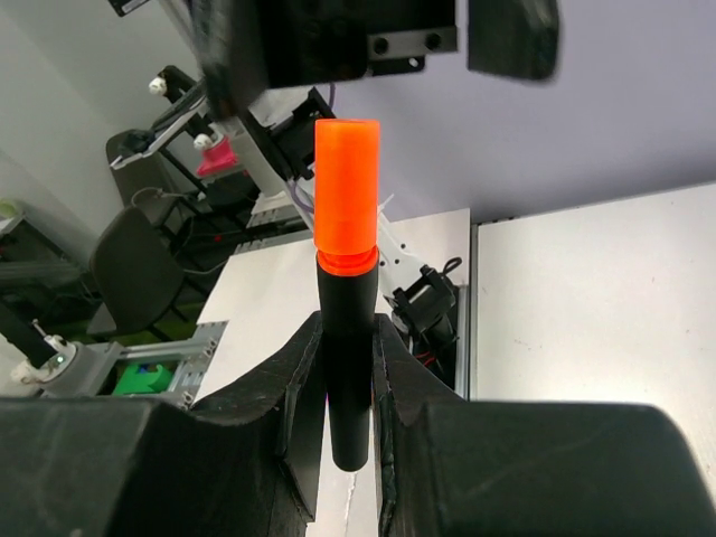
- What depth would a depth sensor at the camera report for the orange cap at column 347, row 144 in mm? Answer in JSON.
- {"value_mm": 99}
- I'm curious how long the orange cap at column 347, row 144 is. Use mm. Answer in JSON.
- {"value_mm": 38}
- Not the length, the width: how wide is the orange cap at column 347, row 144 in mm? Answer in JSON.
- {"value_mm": 15}
